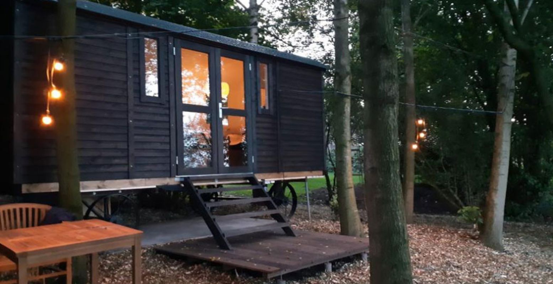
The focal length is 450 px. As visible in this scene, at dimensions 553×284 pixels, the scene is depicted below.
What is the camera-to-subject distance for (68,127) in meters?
4.59

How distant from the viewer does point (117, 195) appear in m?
6.96

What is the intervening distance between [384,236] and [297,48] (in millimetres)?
15401

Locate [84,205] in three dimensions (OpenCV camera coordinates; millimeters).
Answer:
(-3113, 1039, 7281)

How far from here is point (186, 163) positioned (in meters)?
7.29

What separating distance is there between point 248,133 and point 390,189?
526 cm

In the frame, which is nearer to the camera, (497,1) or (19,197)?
(19,197)

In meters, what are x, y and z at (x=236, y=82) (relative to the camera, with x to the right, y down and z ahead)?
(-0.73, -1.10, 8.27)

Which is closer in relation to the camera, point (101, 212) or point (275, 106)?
point (101, 212)

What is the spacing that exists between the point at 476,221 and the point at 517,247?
104cm

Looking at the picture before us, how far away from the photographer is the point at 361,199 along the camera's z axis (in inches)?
568

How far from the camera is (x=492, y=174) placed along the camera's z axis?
8.79 m

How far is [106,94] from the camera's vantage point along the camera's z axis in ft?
20.8

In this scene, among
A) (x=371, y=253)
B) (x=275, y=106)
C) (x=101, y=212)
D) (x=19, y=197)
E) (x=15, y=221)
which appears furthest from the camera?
(x=275, y=106)

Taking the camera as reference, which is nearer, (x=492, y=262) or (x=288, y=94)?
(x=492, y=262)

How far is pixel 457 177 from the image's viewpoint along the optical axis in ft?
41.4

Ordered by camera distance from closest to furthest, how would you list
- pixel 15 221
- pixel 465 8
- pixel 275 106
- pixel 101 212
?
pixel 15 221 < pixel 101 212 < pixel 275 106 < pixel 465 8

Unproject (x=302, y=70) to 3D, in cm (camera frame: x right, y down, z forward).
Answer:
(56, -155, 977)

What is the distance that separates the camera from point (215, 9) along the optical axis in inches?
526

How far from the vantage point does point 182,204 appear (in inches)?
455

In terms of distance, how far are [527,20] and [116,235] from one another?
1095 centimetres

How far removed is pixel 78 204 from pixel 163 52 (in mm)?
3222

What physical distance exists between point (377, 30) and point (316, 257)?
10.2 ft
